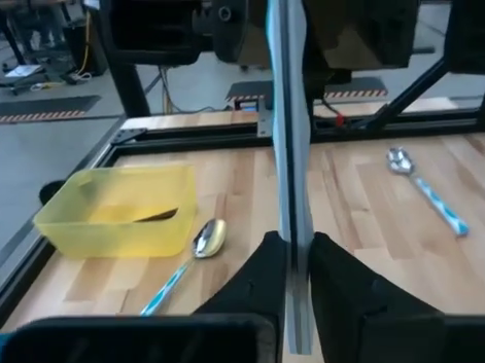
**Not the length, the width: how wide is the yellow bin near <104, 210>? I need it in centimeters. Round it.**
19 centimeters

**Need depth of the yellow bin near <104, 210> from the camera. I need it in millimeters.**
519 millimeters

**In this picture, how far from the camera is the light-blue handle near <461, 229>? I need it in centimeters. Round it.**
42 centimeters

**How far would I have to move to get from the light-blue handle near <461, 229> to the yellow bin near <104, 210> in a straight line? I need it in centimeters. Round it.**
51 centimeters

